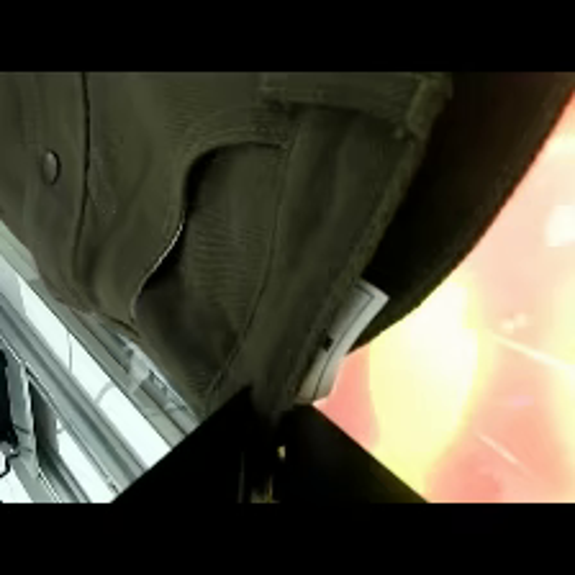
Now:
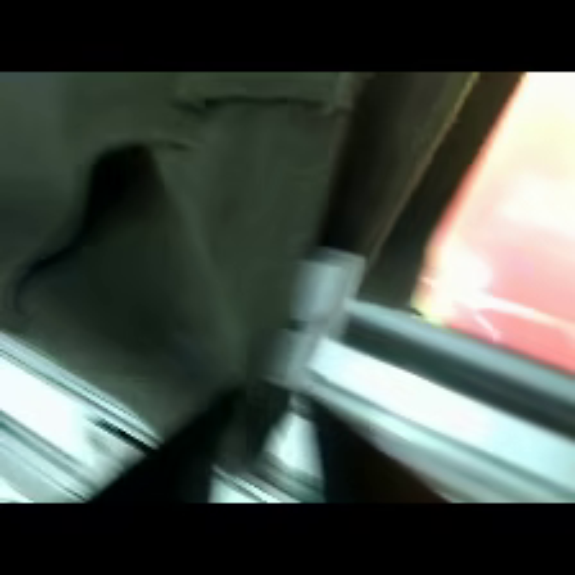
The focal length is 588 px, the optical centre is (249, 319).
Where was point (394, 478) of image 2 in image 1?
on the gripper
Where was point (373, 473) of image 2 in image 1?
on the gripper
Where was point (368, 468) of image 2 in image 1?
on the gripper
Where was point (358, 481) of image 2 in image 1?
on the gripper
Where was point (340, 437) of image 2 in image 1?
on the gripper
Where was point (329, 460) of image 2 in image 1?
on the gripper
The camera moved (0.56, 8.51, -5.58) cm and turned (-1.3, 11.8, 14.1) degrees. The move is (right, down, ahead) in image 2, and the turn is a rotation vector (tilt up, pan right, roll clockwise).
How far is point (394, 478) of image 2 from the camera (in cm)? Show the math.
Match in image 1: it moves with the camera, so can't triangulate
Depth by eye ≈ 11.3 cm
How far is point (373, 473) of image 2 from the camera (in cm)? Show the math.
Match in image 1: it moves with the camera, so can't triangulate
Depth by eye ≈ 11.3 cm
